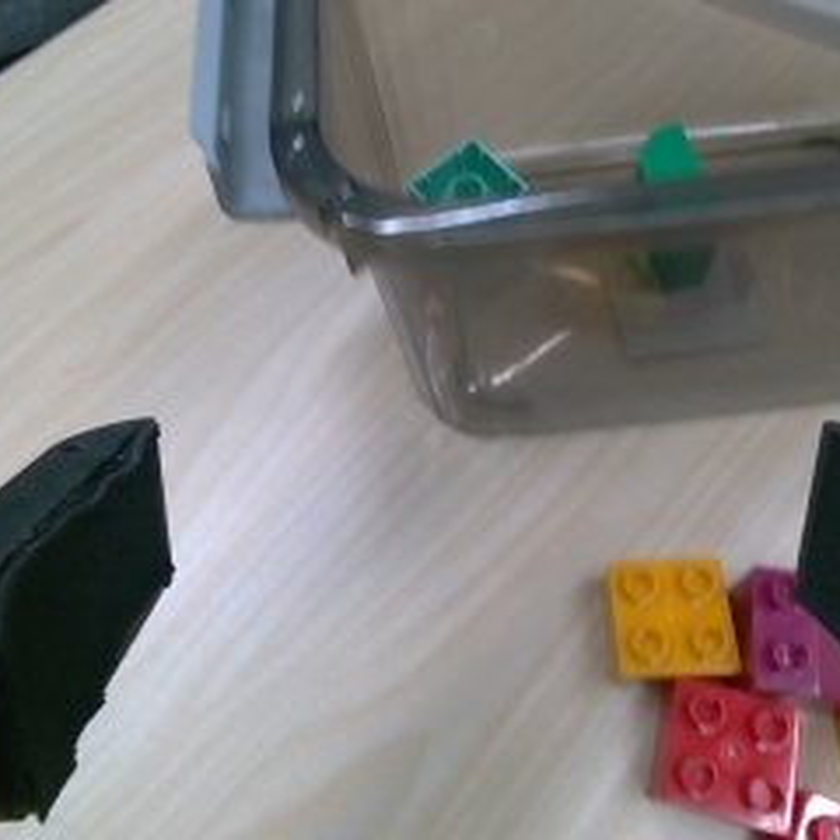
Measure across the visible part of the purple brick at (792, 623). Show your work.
True size ≈ 3.0 cm
Opposite edges: (785, 571), (802, 693)
Size in the image = √((802 − 785)² + (693 − 571)²) = 123 px
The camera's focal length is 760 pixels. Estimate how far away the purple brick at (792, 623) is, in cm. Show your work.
Depth = focal length × true size / size in the image = 760 × 3.0 / 123 = 18.5 cm
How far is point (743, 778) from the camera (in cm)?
19.0
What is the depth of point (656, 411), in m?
0.244
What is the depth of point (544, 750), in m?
0.215
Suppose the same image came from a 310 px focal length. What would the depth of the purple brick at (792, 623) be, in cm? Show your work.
Depth = focal length × true size / size in the image = 310 × 3.0 / 123 = 7.6 cm
